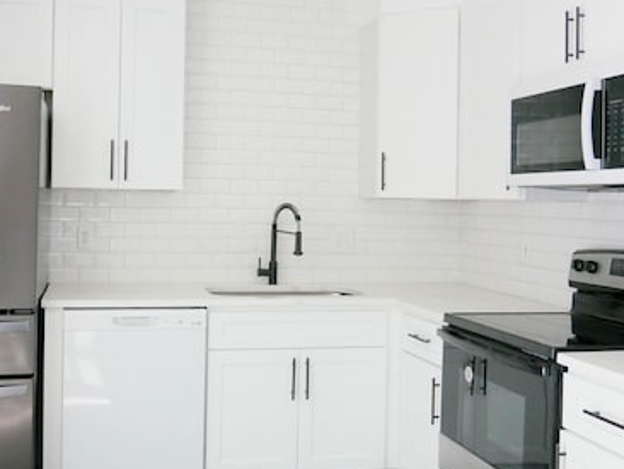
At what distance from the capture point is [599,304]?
3.26 meters

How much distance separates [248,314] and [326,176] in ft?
3.63

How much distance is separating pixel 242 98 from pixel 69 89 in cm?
98

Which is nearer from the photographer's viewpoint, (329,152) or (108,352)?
(108,352)

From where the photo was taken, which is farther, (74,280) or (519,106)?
(74,280)

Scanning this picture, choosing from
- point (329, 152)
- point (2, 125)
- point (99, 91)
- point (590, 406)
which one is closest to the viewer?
point (590, 406)

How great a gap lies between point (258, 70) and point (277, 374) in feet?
5.43

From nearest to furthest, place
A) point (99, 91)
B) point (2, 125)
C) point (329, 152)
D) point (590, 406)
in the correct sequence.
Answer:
1. point (590, 406)
2. point (2, 125)
3. point (99, 91)
4. point (329, 152)

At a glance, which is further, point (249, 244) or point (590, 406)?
point (249, 244)

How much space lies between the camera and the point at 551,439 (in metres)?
2.53

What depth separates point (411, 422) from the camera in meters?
3.70

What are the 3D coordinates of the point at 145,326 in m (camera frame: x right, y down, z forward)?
(-0.74, 0.41, 3.52)

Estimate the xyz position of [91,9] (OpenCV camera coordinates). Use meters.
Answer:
(-1.06, -1.08, 3.72)

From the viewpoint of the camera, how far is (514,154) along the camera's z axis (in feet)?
11.0

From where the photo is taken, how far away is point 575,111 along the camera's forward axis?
2.89m

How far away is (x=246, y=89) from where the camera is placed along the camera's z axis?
14.1 feet

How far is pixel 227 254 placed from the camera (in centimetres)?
430

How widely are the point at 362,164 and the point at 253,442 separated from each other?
1.62m

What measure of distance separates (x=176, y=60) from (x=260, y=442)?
1.87m

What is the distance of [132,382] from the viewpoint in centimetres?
350

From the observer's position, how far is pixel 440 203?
15.2 ft

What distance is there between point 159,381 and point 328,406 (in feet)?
2.65

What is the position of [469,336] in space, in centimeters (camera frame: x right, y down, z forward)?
(59, 38, 308)
